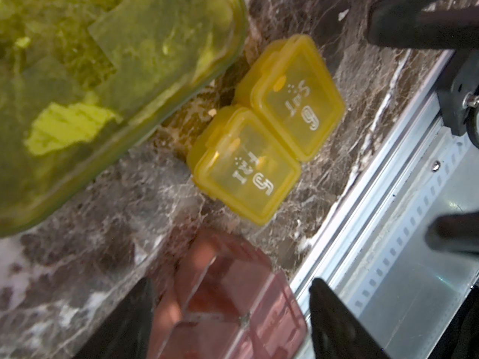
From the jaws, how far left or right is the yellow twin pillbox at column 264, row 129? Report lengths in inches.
right: 0.5 in

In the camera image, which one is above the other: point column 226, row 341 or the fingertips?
the fingertips

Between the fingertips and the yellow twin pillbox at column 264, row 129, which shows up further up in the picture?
the yellow twin pillbox at column 264, row 129

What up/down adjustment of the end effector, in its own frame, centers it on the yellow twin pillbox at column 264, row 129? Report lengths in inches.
up: 2.1 in

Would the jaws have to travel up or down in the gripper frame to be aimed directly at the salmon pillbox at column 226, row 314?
down

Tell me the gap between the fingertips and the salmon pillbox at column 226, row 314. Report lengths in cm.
2.6 cm

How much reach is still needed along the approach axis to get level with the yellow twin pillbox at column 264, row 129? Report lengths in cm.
1.8 cm

